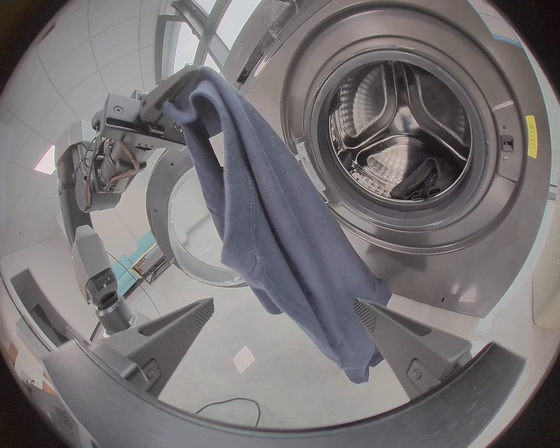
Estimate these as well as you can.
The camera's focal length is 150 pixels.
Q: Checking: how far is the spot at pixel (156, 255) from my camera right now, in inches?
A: roughly 84.4 in
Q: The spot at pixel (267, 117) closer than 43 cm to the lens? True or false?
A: true
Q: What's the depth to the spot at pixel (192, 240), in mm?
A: roughly 343 mm
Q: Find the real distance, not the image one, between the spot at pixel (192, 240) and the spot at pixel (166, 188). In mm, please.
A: roughly 142 mm
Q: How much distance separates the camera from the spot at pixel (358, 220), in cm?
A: roughly 35.2 cm
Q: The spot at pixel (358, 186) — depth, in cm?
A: roughly 35.8 cm
